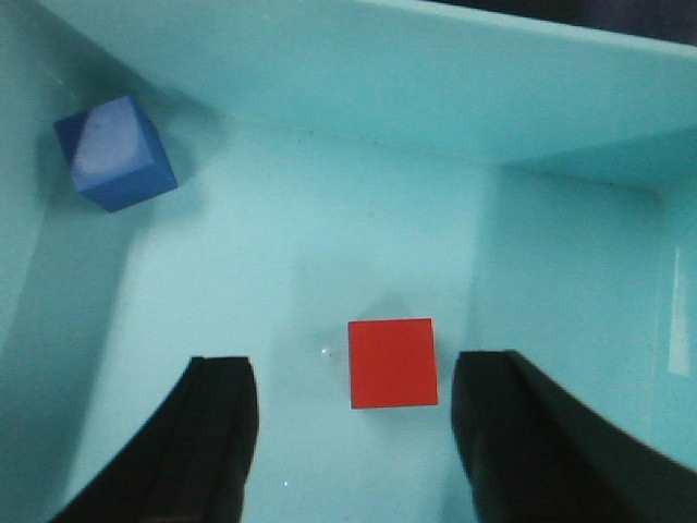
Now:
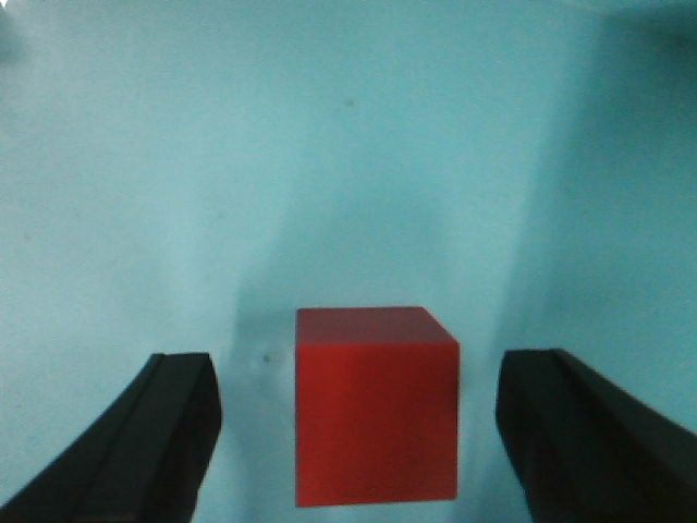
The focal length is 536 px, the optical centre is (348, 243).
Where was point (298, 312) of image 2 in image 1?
[349, 323]
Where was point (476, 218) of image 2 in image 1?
[444, 272]
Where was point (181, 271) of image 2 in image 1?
[283, 306]
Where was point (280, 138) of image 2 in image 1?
[335, 234]
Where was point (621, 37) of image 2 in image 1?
[512, 174]
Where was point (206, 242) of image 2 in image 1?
[297, 290]
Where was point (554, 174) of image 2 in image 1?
[486, 246]
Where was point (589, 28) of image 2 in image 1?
[494, 171]
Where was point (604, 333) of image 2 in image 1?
[530, 337]
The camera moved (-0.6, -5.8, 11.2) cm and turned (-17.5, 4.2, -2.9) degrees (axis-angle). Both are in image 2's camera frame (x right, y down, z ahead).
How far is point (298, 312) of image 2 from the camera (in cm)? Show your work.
In image 1: (349, 323)
Lens distortion: small
Corrected for the turn = (349, 323) rotated by (17.5, -4.2, 2.9) degrees = (309, 157)
Shift in y = 157 - 312 = -155 px
Pixels from centre = 157 - 243 = -86 px
Depth = (focal length * move down - pixels from centre * move ahead) / shift = (536 * (-5.8) - (-86) * 11.2) / (-155) = (-3108.8 - (-963.2)) / (-155) = -2145.6 / (-155) = 13.8 cm
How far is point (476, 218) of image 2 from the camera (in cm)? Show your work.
In image 1: (444, 272)
Lens distortion: small
Corrected for the turn = (444, 272) rotated by (17.5, -4.2, 2.9) degrees = (408, 110)
Shift in y = 110 - 218 = -108 px
Pixels from centre = 110 - 243 = -133 px
Depth = (focal length * move down - pixels from centre * move ahead) / shift = (536 * (-5.8) - (-133) * 11.2) / (-108) = (-3108.8 - (-1489.6)) / (-108) = -1619.2 / (-108) = 15.0 cm
